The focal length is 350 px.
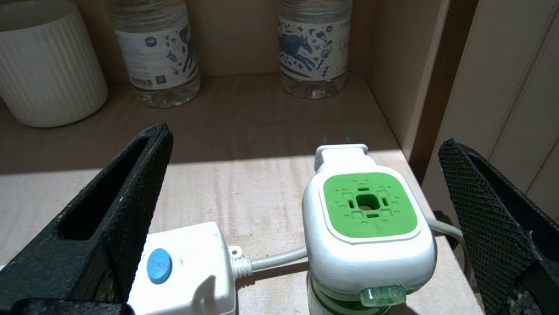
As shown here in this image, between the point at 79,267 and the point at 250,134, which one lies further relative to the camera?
the point at 250,134

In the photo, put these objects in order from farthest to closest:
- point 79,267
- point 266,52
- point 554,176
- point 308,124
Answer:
point 554,176 > point 266,52 > point 308,124 > point 79,267

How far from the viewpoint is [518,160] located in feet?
2.093

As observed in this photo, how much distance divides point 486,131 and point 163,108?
0.516m

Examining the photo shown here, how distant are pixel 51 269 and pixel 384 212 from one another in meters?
0.111

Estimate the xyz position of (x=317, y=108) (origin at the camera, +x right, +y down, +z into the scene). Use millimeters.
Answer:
(36, -48, 346)

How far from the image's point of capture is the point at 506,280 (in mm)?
83

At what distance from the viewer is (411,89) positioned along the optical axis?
274 millimetres

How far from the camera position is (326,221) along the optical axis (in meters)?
0.134

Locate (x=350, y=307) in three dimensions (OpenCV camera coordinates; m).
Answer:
(0.030, 0.063, 0.149)

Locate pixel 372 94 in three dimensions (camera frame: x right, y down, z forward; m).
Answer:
(0.096, -0.065, 0.365)

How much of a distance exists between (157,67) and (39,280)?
29.0 cm

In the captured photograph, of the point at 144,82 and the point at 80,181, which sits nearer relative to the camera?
the point at 80,181

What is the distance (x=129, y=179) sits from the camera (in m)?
0.090

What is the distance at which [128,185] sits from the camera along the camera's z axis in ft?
0.287

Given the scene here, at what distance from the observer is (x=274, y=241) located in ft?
0.746

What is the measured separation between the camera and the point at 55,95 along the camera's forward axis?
0.320m

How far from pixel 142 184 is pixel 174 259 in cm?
10.9

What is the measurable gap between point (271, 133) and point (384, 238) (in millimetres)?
203

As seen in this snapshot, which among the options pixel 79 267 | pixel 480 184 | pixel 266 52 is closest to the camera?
pixel 79 267

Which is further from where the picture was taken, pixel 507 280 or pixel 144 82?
pixel 144 82

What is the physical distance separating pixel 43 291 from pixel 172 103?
311mm

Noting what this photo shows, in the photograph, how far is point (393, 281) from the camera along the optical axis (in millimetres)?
126
